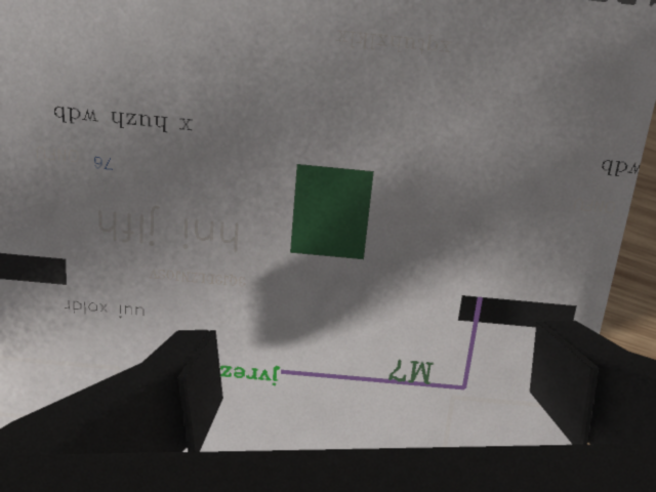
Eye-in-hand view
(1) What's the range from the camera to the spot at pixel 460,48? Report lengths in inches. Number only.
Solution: 4.2
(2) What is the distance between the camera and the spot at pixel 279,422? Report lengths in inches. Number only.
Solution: 5.1
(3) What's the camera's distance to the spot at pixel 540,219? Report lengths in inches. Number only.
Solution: 4.6
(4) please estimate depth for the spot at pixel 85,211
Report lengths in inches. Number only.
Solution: 4.6
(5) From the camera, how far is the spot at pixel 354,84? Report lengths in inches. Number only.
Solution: 4.3
